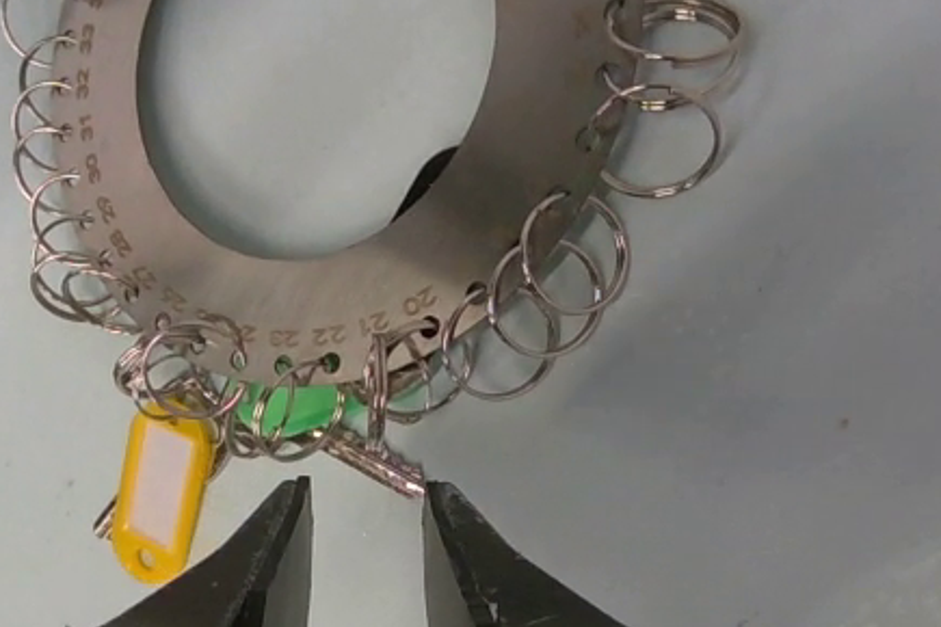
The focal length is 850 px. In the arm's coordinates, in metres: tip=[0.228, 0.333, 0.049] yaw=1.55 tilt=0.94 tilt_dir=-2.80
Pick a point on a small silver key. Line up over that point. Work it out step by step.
Small silver key: at (396, 463)
Where the gripper would land: (449, 475)
Error right in the picture ~ -0.012 m
Error up in the picture ~ 0.002 m
Picture right, in the arm's axes = (cos(yaw), sin(yaw)) = (cos(1.55), sin(1.55)) = (0.021, 1.000)
Picture up, in the arm's axes = (-sin(yaw), cos(yaw)) = (-1.000, 0.021)
Move = error right * picture right + error up * picture up = -0.012 * (0.021, 1.000) + 0.002 * (-1.000, 0.021) = (-0.002, -0.012) m
Target = tip + move = (0.228, 0.333) + (-0.002, -0.012) = (0.226, 0.321) m
Distance to move = sqrt((-0.002)**2 + (-0.012)**2) = 0.012 m
Lined up to begin with (within 0.02 m)? 0.012 < 0.02, so yes
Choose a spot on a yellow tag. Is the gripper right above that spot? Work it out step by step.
Yellow tag: at (163, 496)
Where the gripper would land: (449, 475)
Error right in the picture ~ -0.076 m
Error up in the picture ~ -0.008 m
Picture right, in the arm's axes = (cos(yaw), sin(yaw)) = (cos(1.55), sin(1.55)) = (0.021, 1.000)
Picture up, in the arm's axes = (-sin(yaw), cos(yaw)) = (-1.000, 0.021)
Move = error right * picture right + error up * picture up = -0.076 * (0.021, 1.000) + (-0.008) * (-1.000, 0.021) = (0.006, -0.076) m
Target = tip + move = (0.228, 0.333) + (0.006, -0.076) = (0.234, 0.257) m
Distance to move = sqrt(0.006**2 + (-0.076)**2) = 0.076 m
Lined up (within 0.02 m)? 0.076 >= 0.02, so no
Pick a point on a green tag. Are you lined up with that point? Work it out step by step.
Green tag: at (299, 405)
Where the gripper would land: (449, 475)
Error right in the picture ~ -0.035 m
Error up in the picture ~ 0.015 m
Picture right, in the arm's axes = (cos(yaw), sin(yaw)) = (cos(1.55), sin(1.55)) = (0.021, 1.000)
Picture up, in the arm's axes = (-sin(yaw), cos(yaw)) = (-1.000, 0.021)
Move = error right * picture right + error up * picture up = -0.035 * (0.021, 1.000) + 0.015 * (-1.000, 0.021) = (-0.016, -0.035) m
Target = tip + move = (0.228, 0.333) + (-0.016, -0.035) = (0.212, 0.298) m
Distance to move = sqrt((-0.016)**2 + (-0.035)**2) = 0.038 m
Lined up (within 0.02 m)? 0.038 >= 0.02, so no
